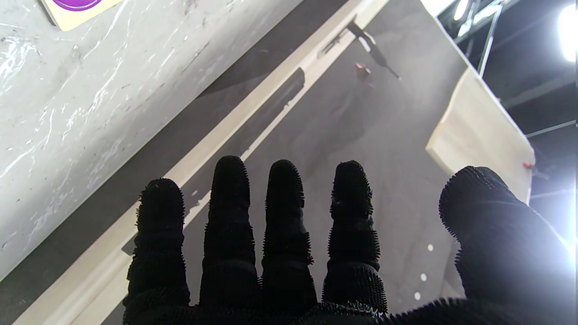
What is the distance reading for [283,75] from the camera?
0.674 m

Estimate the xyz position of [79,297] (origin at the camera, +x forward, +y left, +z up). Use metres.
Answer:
(0.387, 0.328, -0.211)

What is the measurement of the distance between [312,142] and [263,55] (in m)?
0.269

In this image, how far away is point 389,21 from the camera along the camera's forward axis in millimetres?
878

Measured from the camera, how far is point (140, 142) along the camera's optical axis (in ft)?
1.498

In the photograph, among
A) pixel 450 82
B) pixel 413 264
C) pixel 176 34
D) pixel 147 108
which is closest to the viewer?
pixel 176 34

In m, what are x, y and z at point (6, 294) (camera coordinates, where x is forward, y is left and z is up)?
(0.355, 0.415, -0.193)

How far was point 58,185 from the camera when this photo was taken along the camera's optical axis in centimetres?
32.2

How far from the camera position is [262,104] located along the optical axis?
2.066 ft

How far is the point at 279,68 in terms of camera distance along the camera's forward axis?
2.207ft

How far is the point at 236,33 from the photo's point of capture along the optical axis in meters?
0.483

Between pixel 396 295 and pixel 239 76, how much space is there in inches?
27.57

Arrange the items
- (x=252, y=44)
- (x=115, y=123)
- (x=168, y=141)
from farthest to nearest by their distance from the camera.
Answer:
(x=252, y=44)
(x=168, y=141)
(x=115, y=123)

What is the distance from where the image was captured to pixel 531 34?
288.3 centimetres

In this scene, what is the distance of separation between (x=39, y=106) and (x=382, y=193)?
71.8 centimetres

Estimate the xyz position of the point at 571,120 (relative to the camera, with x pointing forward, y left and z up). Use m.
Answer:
(2.639, -3.136, 0.490)

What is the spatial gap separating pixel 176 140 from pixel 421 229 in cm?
71.4

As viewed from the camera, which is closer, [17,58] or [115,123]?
[17,58]

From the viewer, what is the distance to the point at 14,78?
17.5cm

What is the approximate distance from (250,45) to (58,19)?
51.2 cm

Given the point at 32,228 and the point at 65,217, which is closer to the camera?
the point at 32,228

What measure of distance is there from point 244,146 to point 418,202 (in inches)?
21.99

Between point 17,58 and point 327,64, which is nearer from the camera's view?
point 17,58
